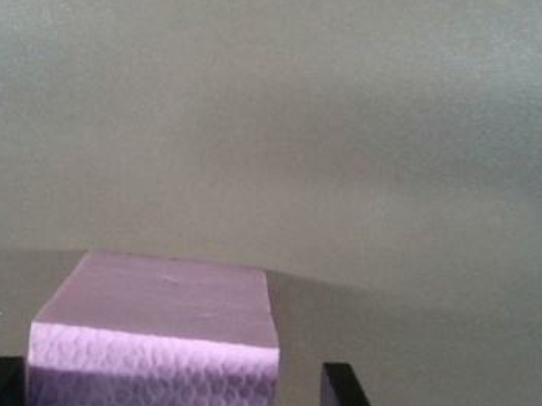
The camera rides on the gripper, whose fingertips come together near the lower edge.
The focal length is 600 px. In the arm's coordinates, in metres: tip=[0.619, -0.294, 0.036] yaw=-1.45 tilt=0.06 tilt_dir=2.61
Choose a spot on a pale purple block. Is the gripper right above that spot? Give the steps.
Pale purple block: pixel (152, 358)
Going straight down, the gripper lands at: (173, 399)
Error right in the picture ~ -0.002 m
Error up in the picture ~ 0.021 m
Picture right, in the arm's axes = (cos(yaw), sin(yaw)) = (cos(-1.45), sin(-1.45)) = (0.121, -0.993)
Picture up, in the arm's axes = (-sin(yaw), cos(yaw)) = (0.993, 0.121)
Move = error right * picture right + error up * picture up = -0.002 * (0.121, -0.993) + 0.021 * (0.993, 0.121) = (0.021, 0.005) m
Goal = tip + move = (0.619, -0.294) + (0.021, 0.005) = (0.640, -0.289) m
Distance to move = sqrt(0.021**2 + 0.005**2) = 0.022 m
Lined up (within 0.02 m)? 0.022 >= 0.02, so no
